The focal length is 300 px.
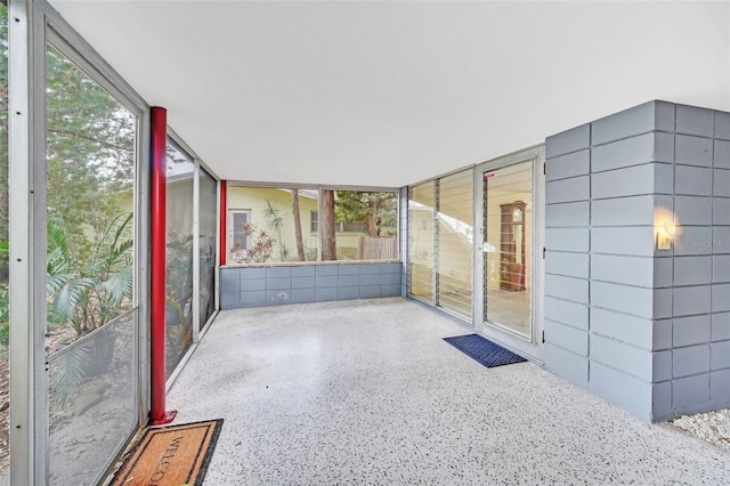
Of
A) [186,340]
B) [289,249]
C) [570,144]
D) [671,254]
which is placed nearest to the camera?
[671,254]

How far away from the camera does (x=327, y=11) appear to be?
1.19 m

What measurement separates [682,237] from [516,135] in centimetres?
139

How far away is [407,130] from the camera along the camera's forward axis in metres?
2.61

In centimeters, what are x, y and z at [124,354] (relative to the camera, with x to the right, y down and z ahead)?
(-140, 65, 178)

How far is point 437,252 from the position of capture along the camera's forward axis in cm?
492

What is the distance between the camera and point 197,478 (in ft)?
5.05

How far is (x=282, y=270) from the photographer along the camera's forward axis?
522cm

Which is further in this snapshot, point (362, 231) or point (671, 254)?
point (362, 231)

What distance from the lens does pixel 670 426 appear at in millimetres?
2002

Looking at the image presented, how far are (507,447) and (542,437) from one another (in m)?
0.27

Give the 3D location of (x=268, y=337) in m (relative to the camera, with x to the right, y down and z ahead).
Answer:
(-1.17, 1.14, 3.68)

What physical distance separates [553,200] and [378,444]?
8.01ft

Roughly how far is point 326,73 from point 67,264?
1.51 m

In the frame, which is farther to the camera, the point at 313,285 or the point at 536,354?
the point at 313,285

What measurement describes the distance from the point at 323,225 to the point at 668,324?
4591mm

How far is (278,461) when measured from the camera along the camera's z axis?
1.67m

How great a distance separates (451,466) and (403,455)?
26cm

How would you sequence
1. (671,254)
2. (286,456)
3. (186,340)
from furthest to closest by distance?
1. (186,340)
2. (671,254)
3. (286,456)

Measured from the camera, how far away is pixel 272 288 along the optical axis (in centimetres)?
515

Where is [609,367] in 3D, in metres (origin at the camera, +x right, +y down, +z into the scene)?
(1.82, 0.93, 2.26)

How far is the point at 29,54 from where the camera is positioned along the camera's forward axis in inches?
42.2
